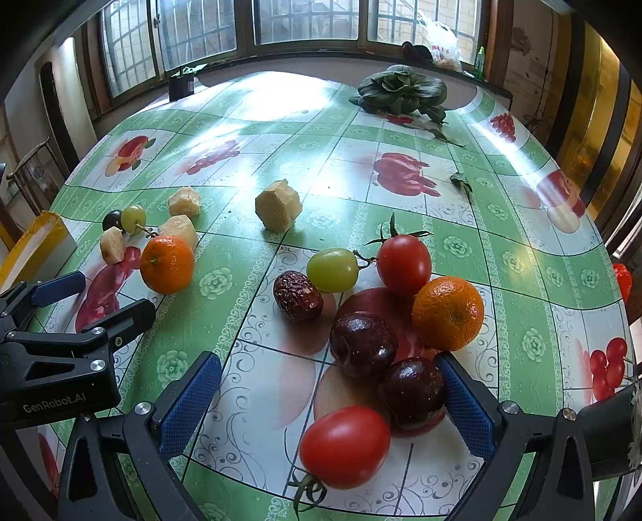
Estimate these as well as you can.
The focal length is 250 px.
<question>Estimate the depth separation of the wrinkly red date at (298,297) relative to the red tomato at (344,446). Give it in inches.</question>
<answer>2 inches</answer>
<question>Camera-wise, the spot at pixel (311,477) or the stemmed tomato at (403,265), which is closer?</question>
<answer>the spot at pixel (311,477)</answer>
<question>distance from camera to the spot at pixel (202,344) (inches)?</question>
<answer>5 inches</answer>
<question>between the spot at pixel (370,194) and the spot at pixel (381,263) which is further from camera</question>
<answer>the spot at pixel (370,194)</answer>
